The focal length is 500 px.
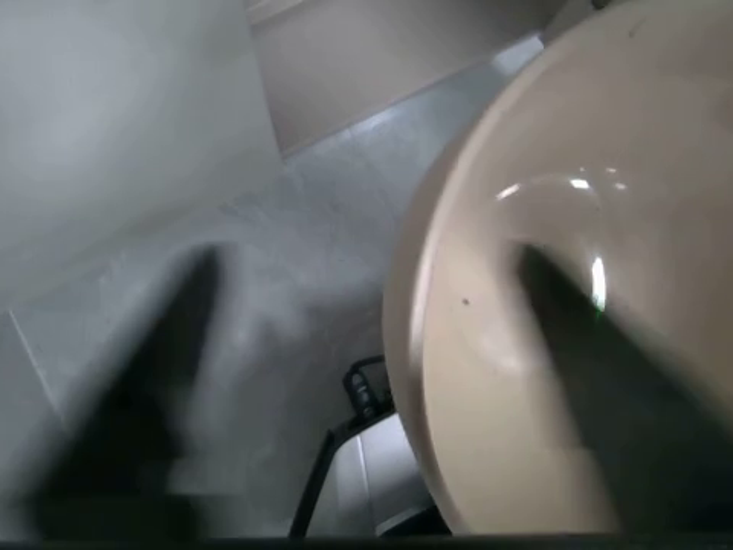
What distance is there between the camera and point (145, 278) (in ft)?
2.264

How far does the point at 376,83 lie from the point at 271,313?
346mm

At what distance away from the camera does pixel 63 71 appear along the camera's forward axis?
263mm

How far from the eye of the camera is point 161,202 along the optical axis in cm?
54.5

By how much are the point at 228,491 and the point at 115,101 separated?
582mm

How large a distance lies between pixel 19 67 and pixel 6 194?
154 mm

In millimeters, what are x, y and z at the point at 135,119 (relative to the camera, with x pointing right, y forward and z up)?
(-166, 348, 111)

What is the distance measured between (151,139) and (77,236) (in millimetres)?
196

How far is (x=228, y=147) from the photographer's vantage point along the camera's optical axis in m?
0.479

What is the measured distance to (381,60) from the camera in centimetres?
64.2

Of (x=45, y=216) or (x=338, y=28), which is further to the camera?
(x=338, y=28)

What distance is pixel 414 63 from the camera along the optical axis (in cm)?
64.9

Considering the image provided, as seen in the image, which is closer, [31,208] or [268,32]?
[31,208]

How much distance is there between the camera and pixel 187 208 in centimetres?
61.7

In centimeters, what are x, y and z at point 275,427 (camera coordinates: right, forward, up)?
(-13.3, 71.7, -22.1)

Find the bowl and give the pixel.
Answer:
(489, 306)

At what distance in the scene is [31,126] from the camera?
29.5cm
